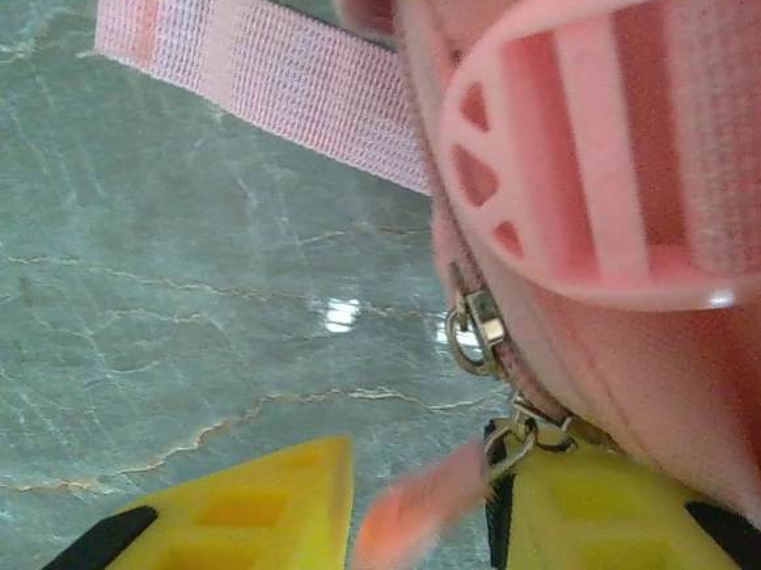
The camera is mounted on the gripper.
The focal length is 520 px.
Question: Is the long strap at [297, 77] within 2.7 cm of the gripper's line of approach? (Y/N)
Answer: N

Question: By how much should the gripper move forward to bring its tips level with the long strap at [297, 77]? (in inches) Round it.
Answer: 2 in

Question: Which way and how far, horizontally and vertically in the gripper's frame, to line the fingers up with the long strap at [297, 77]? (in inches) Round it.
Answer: left by 1 in, up by 2 in

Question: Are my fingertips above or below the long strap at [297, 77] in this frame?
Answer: below

